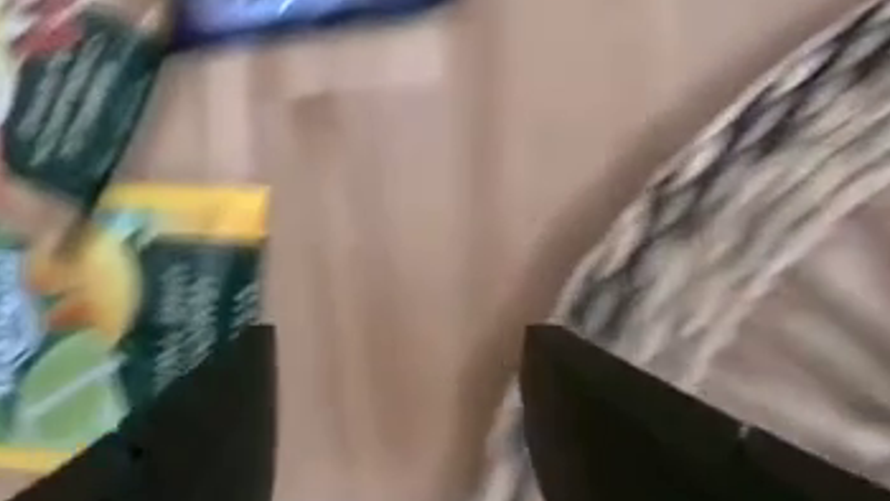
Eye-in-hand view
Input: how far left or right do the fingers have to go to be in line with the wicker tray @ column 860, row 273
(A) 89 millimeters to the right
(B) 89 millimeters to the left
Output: A
